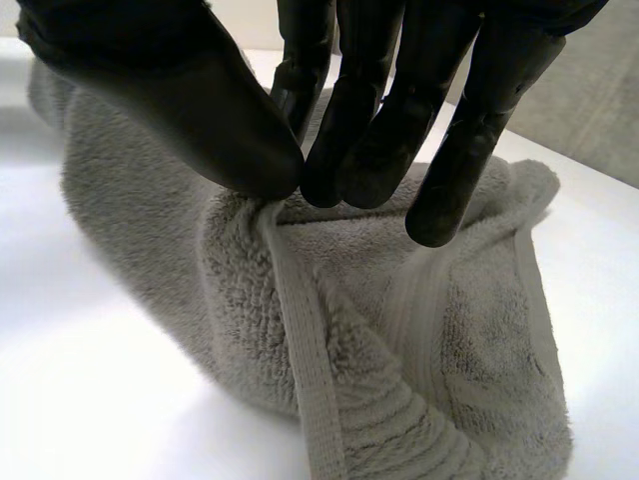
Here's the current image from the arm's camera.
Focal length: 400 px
Query: farther from camera: the surface at (568, 213) or the surface at (619, 37)?
Result: The surface at (619, 37).
Query: farther from camera: the surface at (576, 72) or the surface at (570, 201)?
Result: The surface at (576, 72).
Query: farther from camera: the surface at (201, 336) or the surface at (594, 88)?
Result: The surface at (594, 88).
Query: I'd like the distance from the camera to the surface at (620, 199).
Result: 49.0 centimetres.
Query: In the actual world, the surface at (568, 213) is how far from the surface at (201, 336)?
Result: 41.2 centimetres.
Query: Taking depth into account, what's the distance between the surface at (594, 88) and the surface at (576, 72)?
Result: 3.4 centimetres.
